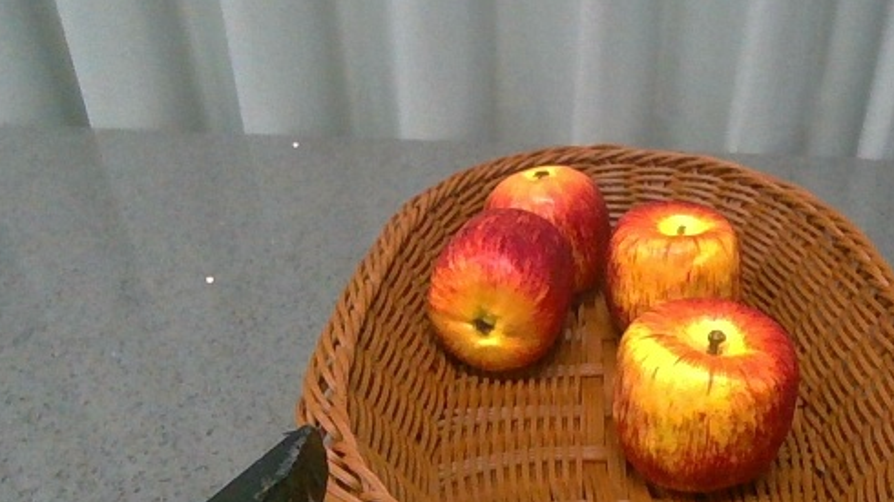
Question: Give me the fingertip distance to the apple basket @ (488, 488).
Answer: roughly 19.1 centimetres

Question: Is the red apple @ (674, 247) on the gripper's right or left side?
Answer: right

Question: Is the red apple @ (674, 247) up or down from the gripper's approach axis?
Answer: down

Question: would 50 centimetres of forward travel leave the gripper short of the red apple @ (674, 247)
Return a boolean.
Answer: false

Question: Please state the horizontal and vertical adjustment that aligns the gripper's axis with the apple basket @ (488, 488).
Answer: 3.4 centimetres left / 13.9 centimetres down

